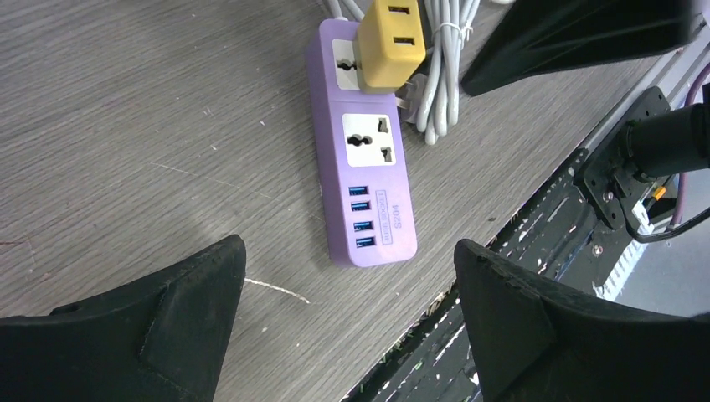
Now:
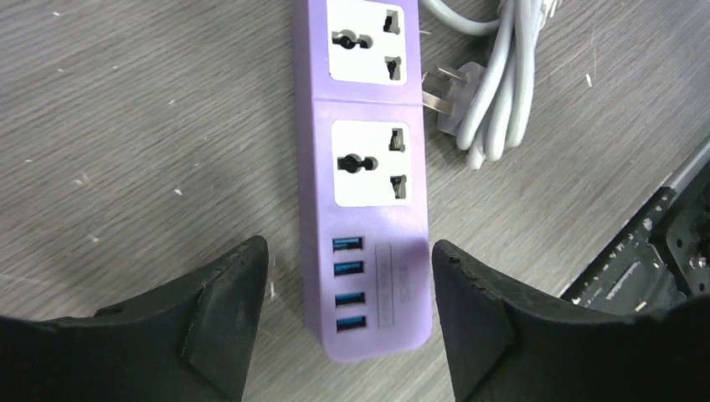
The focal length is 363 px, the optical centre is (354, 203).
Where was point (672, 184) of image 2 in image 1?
[586, 146]
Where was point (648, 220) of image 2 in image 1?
[571, 169]
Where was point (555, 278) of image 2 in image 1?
[509, 202]
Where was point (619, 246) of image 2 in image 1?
[553, 185]
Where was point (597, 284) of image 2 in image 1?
[539, 209]
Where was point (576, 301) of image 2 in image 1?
[525, 220]
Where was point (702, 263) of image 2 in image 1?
[610, 196]
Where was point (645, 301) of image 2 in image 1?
[575, 225]
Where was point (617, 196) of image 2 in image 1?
[547, 150]
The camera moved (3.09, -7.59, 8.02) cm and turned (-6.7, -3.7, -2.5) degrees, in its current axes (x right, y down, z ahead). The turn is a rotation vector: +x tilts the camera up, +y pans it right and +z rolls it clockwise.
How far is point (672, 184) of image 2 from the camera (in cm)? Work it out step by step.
In image 1: (586, 146)
Lens distortion: small
Without the rotation = (586, 146) rotated by (6.7, 3.7, 2.5) degrees = (630, 109)
Shift in y = 109 - 184 = -75 px
Pixels from centre = 109 - 203 = -94 px
Depth = (focal length * move down - pixels from centre * move ahead) / shift = (363 * (-7.59) - (-94) * 8.02) / (-75) = (-2755.17 - (-753.88)) / (-75) = -2001.29 / (-75) = 26.7 cm
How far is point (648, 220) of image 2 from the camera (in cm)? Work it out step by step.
In image 1: (571, 169)
Lens distortion: small
Without the rotation = (571, 169) rotated by (6.7, 3.7, 2.5) degrees = (611, 134)
Shift in y = 134 - 220 = -86 px
Pixels from centre = 134 - 203 = -69 px
Depth = (focal length * move down - pixels from centre * move ahead) / shift = (363 * (-7.59) - (-69) * 8.02) / (-86) = (-2755.17 - (-553.38)) / (-86) = -2201.79 / (-86) = 25.6 cm
